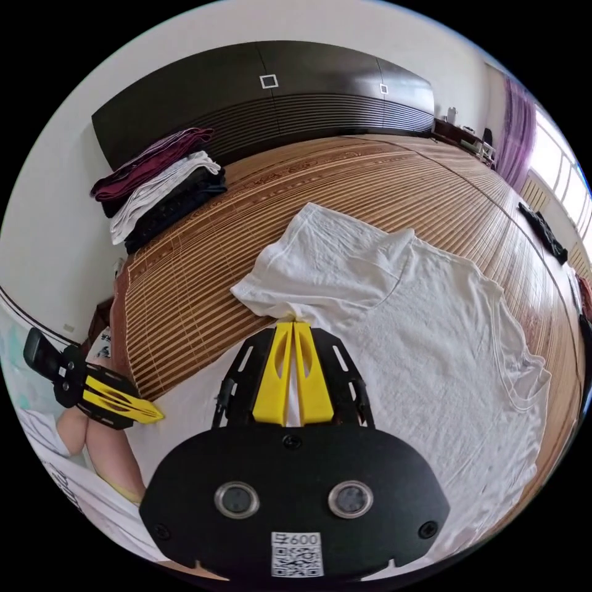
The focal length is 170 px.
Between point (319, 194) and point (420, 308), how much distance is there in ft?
0.825

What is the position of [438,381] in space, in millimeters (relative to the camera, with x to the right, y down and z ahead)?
(149, 79, 130)

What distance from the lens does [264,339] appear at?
0.096 meters

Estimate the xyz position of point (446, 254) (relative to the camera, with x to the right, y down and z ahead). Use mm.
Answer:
(224, -71, 189)

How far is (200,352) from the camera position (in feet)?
0.592

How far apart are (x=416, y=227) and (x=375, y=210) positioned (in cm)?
7.2

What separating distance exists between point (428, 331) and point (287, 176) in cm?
38.9

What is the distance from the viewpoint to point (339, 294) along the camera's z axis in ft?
0.605

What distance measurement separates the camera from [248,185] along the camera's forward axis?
13.50 inches

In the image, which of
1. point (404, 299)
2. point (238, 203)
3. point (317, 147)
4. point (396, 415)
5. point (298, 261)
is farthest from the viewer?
point (317, 147)

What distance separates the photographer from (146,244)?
306 millimetres

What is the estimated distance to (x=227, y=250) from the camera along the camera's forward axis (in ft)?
0.808

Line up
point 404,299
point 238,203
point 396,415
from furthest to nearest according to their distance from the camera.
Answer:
point 238,203, point 404,299, point 396,415

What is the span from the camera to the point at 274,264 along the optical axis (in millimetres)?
202

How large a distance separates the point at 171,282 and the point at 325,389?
27.6cm

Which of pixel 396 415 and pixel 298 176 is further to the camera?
pixel 298 176

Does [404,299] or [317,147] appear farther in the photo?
[317,147]

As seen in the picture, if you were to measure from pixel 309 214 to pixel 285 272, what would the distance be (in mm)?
115

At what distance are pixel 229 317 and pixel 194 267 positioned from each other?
116 mm

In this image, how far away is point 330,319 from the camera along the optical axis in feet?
0.571

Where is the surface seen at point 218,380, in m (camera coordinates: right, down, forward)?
(-0.078, 0.081, 0.165)

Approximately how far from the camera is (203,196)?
33.6 centimetres

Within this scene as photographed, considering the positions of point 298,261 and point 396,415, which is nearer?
point 396,415
